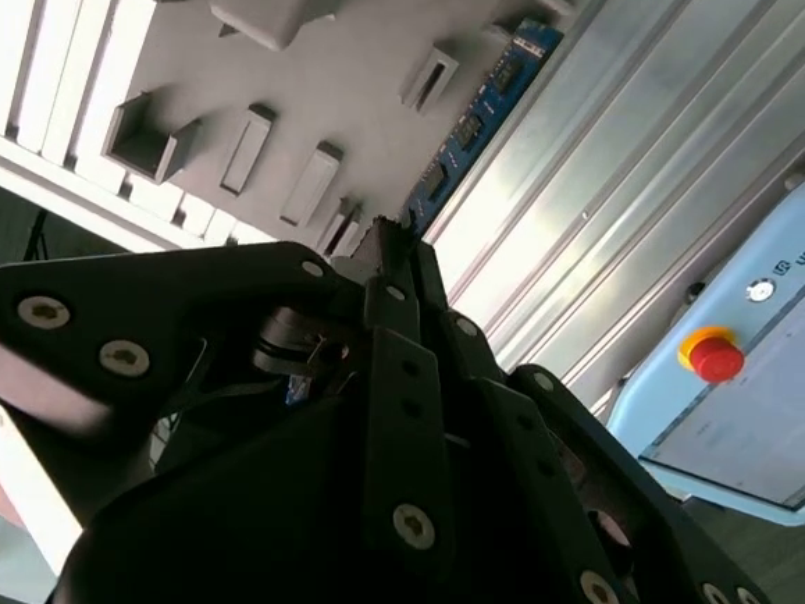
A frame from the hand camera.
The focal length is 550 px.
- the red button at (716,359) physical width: 3 cm
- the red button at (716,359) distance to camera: 35 cm
